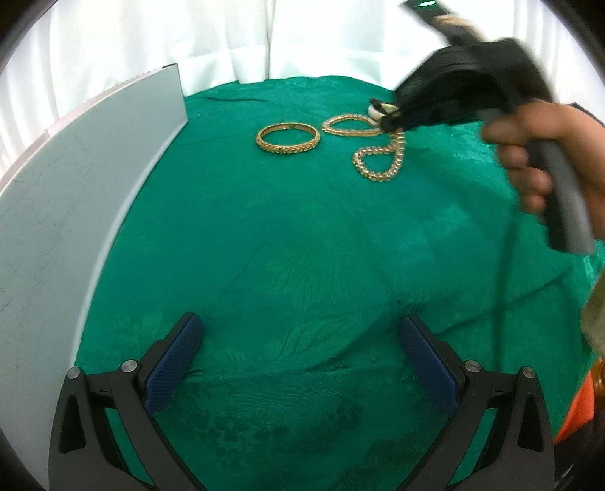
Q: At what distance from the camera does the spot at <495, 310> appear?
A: Somewhere near 0.107m.
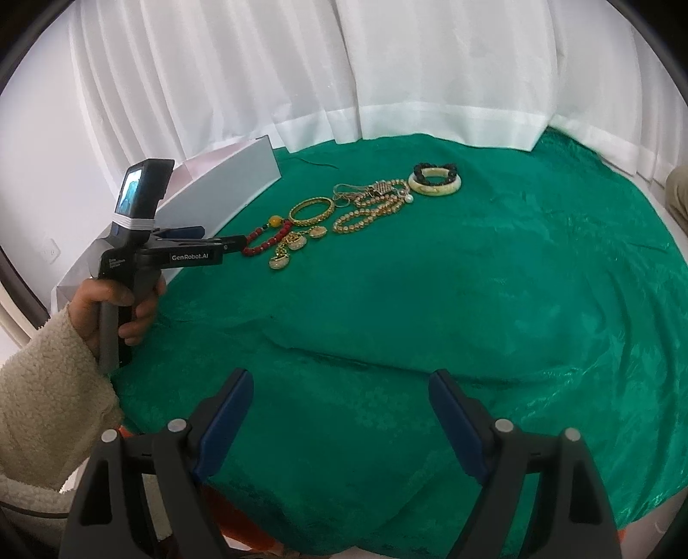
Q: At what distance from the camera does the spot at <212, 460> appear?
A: Somewhere near 0.063m.
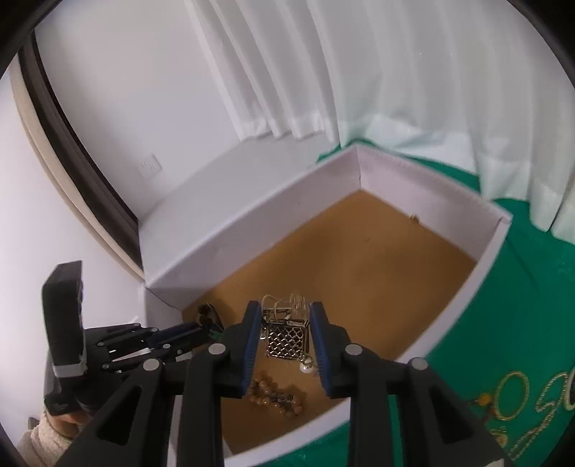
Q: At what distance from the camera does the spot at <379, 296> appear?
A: Somewhere near 0.273m.
